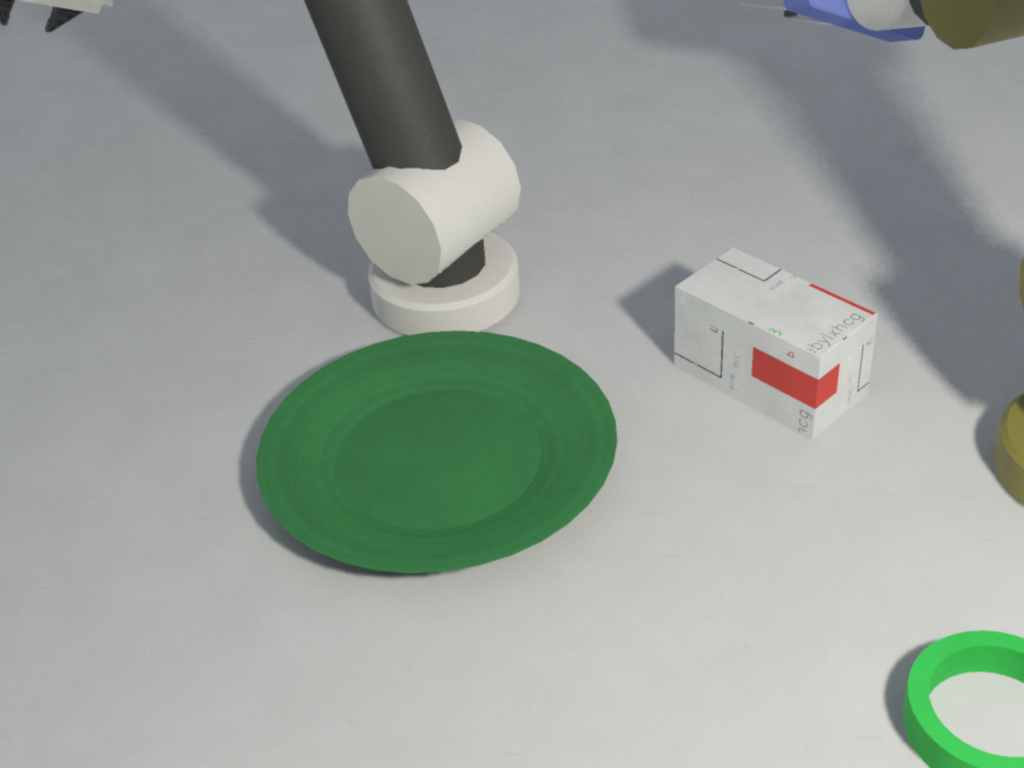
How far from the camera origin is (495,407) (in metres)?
1.009

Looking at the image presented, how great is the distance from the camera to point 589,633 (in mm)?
841

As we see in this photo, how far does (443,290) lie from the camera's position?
1.077 meters

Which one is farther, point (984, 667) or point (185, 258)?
point (185, 258)

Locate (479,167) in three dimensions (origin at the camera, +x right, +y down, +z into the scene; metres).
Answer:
(-0.025, -0.167, 1.045)

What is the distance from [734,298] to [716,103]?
44.4 cm

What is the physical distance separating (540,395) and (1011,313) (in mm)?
379

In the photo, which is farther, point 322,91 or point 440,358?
point 322,91

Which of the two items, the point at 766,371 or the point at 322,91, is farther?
the point at 322,91

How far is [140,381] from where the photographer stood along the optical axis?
3.508 feet

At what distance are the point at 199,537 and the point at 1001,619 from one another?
52.4 centimetres

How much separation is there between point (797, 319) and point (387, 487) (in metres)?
0.310

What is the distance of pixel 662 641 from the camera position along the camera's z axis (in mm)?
832

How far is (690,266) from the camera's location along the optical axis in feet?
3.743

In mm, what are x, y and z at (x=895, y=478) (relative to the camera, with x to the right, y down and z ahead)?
(262, 65, 928)

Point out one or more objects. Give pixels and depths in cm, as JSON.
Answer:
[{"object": "plate", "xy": [436, 451], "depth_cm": 97.5}]

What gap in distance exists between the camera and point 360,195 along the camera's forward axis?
1041 mm

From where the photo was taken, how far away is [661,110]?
4.445ft
